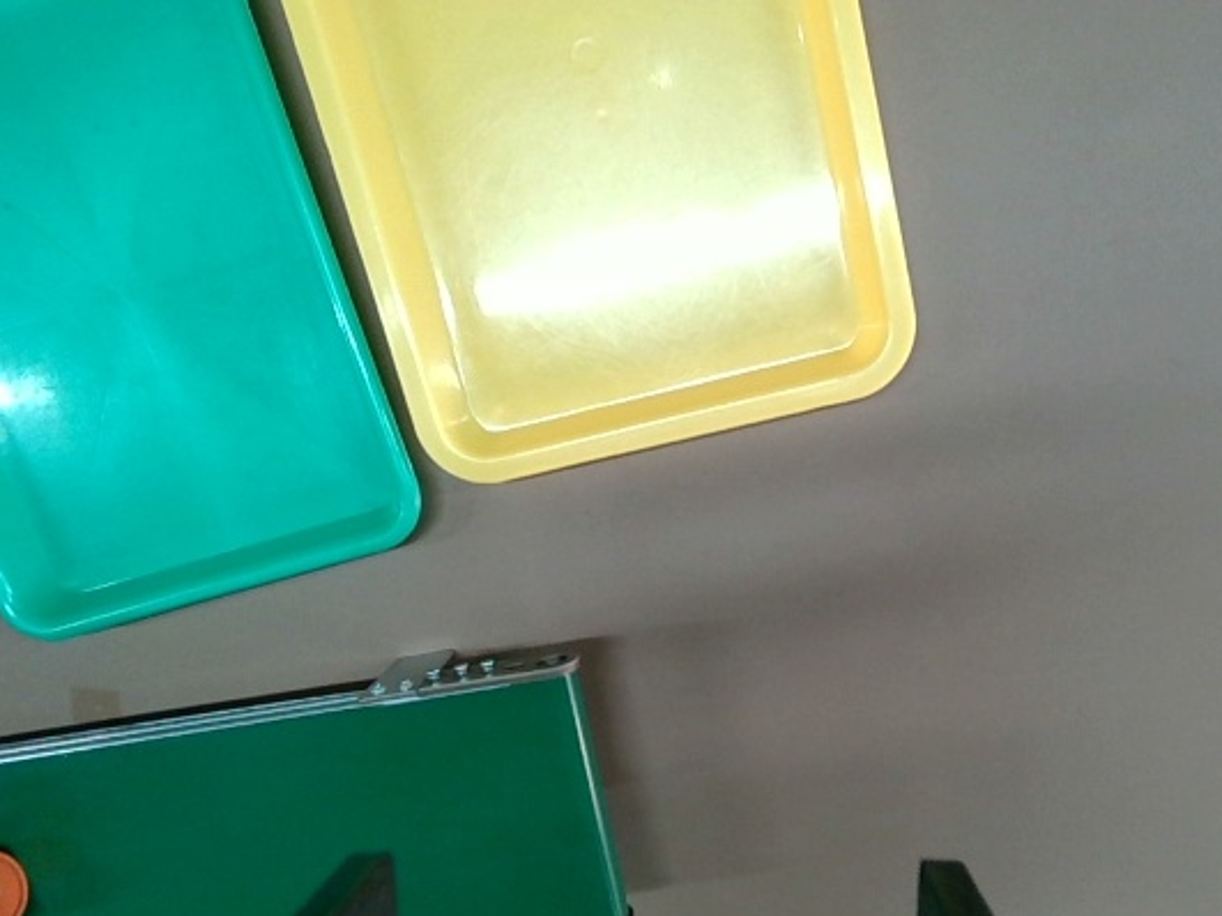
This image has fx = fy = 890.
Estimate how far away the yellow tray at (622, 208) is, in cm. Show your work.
Actual size ≈ 26.5 cm
Edge pixels: (359, 247), (882, 149)
Apparent size = √((882 − 359)² + (247 − 149)²) = 532 px
Depth = focal length × actual size ÷ apparent size = 890 × 26.5 ÷ 532 = 44.3 cm
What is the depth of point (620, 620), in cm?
51.6
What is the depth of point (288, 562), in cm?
48.7
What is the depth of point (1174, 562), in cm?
50.5
